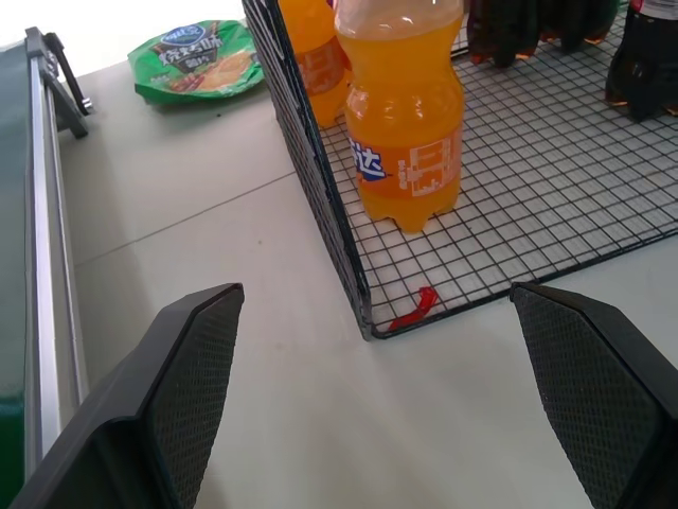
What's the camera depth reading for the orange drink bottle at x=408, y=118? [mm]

201 mm

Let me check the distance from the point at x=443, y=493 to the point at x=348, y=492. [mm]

38 mm

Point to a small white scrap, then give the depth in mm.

I don't see any small white scrap in this image.

